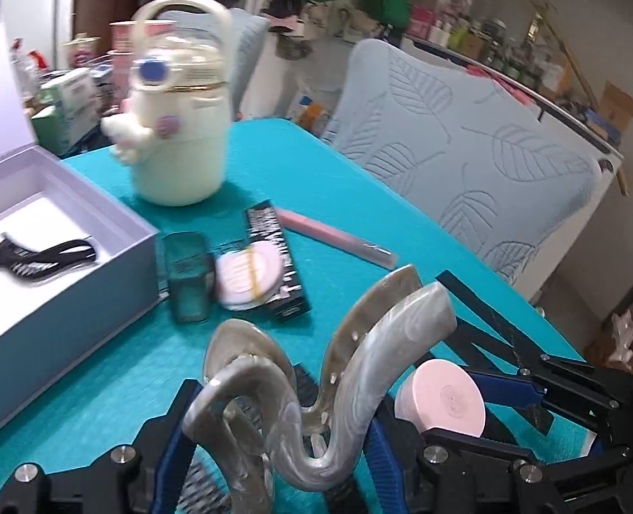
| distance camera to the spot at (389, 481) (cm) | 7.3 |
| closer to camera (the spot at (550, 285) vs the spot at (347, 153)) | spot at (347, 153) |
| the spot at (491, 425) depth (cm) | 20.5 |
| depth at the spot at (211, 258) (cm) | 21.1 |
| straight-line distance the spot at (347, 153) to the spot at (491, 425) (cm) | 46.3 |
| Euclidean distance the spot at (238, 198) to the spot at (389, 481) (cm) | 30.8 |
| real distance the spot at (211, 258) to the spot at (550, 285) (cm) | 245.6 |
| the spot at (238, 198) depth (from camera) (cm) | 34.0 |
